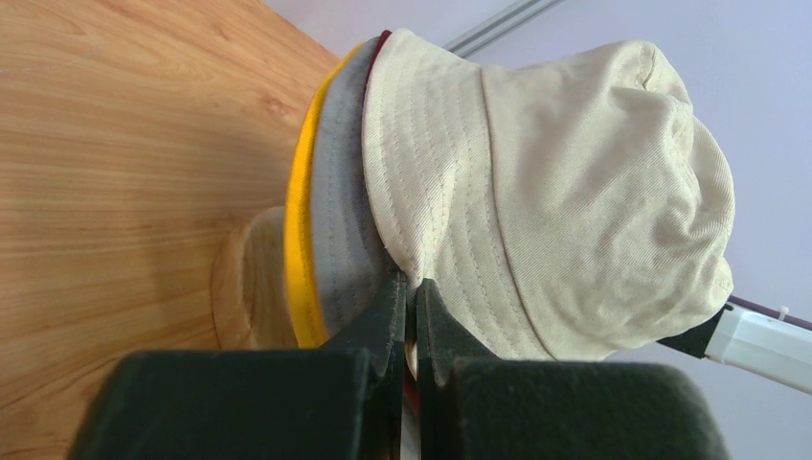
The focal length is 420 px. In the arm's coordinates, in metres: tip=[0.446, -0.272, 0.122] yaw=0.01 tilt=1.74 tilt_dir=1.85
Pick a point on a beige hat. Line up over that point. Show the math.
Beige hat: at (548, 177)
Going straight down, the gripper lands at: (411, 285)
Gap right in the picture ≈ 0.002 m
Gap up in the picture ≈ 0.028 m
Picture right, in the arm's axes = (cos(yaw), sin(yaw)) = (cos(0.01), sin(0.01)) = (1.000, 0.010)
Picture up, in the arm's axes = (-sin(yaw), cos(yaw)) = (-0.010, 1.000)
Move = gap right * picture right + gap up * picture up = 0.002 * (1.000, 0.010) + 0.028 * (-0.010, 1.000) = (0.002, 0.028) m
Target = tip + move = (0.446, -0.272) + (0.002, 0.028) = (0.448, -0.244) m
Distance to move = sqrt(0.002^2 + 0.028^2) = 0.028 m
Lined up before the move (within 0.02 m)? 0.028 >= 0.02, so no
